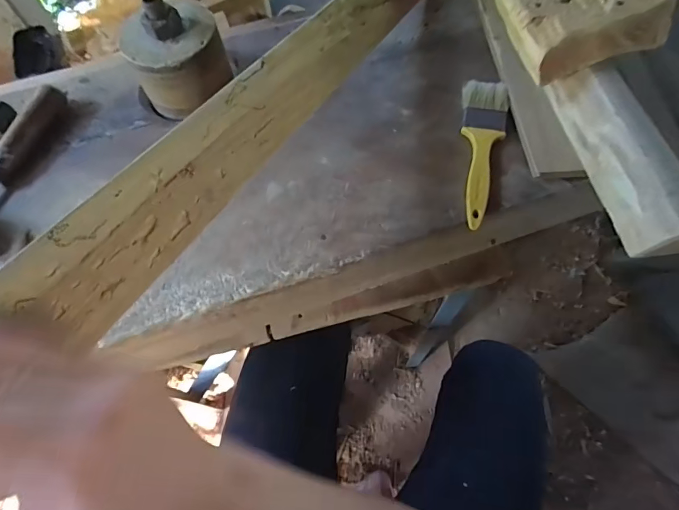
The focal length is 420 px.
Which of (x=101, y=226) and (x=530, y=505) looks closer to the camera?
(x=101, y=226)

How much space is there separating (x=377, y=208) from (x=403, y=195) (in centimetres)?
3.1

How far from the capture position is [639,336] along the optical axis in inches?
41.48

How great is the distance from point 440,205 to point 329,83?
159mm

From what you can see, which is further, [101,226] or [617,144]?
[617,144]

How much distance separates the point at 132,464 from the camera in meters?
0.195

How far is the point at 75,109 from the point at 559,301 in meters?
1.152

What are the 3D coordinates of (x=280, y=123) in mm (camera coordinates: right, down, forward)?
(-49, -110, 351)

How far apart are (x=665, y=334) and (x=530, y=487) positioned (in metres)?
0.770

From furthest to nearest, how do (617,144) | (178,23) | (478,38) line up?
1. (478,38)
2. (178,23)
3. (617,144)

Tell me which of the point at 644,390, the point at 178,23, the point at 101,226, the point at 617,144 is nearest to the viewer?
the point at 101,226

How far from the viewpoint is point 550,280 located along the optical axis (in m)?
1.175

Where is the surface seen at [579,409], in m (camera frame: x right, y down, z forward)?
(0.549, 0.354, 0.955)

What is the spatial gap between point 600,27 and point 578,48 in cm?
2.5

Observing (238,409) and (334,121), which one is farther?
(238,409)

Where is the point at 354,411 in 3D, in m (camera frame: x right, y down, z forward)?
(0.037, 0.388, 1.036)

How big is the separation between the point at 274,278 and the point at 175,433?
0.194 m

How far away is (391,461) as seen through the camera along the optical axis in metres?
0.986

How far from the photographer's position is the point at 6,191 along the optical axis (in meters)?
0.448

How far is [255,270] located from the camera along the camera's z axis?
397 millimetres

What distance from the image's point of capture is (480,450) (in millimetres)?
549

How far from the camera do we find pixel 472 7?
1.747 ft

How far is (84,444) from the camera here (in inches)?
7.06
